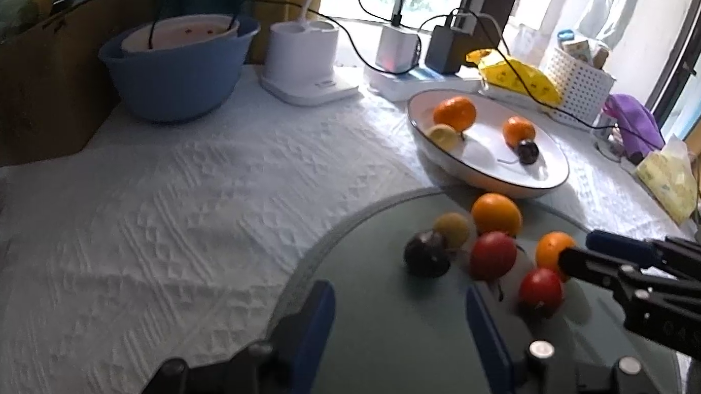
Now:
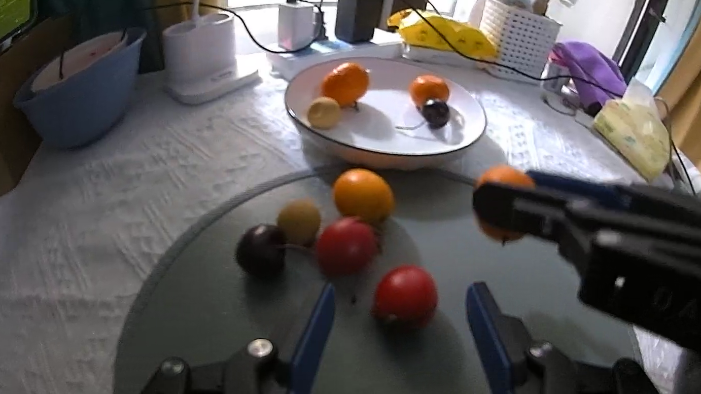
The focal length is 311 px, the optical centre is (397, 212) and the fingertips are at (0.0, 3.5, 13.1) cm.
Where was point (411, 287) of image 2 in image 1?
[550, 286]
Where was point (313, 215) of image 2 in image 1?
[465, 227]
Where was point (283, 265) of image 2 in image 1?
[449, 266]
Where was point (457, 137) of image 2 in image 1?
[544, 175]
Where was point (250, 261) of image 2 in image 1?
[419, 261]
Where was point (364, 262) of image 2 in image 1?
[510, 267]
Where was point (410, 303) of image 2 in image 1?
[549, 297]
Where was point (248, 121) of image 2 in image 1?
[364, 133]
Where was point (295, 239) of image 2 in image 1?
[453, 244]
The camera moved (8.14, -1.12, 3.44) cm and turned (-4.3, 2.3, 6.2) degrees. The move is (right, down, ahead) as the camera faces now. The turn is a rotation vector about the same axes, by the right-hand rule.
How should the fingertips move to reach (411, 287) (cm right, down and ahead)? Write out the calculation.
Same point in image 1: (550, 286)
Lens distortion: too large to triangulate
Depth by eye ≈ 13.6 cm
Right of the camera = (x − centre x) × depth / focal length = (411 − 397) × 13.6 / 311 = 0.6 cm
Down from the camera = (y − centre y) × depth / focal length = (287 − 212) × 13.6 / 311 = 3.3 cm
From the fingertips = (right, down, depth) − fingertips = (0.6, 3.3, 13.6) − (0.0, 3.5, 13.1) = (0.6, -0.2, 0.5) cm
Between the fingers? maybe
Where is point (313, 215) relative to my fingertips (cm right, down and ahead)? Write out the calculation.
Same point in image 1: (465, 227)
Lens distortion: small
Corrected for the turn = (465, 227) rotated by (4.3, -2.3, -6.2) degrees = (452, 197)
Disparity in x = 452 − 313 = 139 px
Pixels from centre = 452 − 397 = 55 px
Depth = (focal length × move right − pixels from centre × move ahead) / disparity = (311 × 8.14 − 55 × 3.44) / 139 = (2531.54 − 189.2) / 139 = 2342.34 / 139 = 16.9 cm
Right of the camera = (x − centre x) × depth / focal length = (313 − 397) × 16.9 / 311 = -4.6 cm
Down from the camera = (y − centre y) × depth / focal length = (215 − 212) × 16.9 / 311 = 0.2 cm
From the fingertips = (right, down, depth) − fingertips = (-4.6, 0.2, 16.9) − (0.0, 3.5, 13.1) = (-4.6, -3.3, 3.8) cm
Between the fingers? no
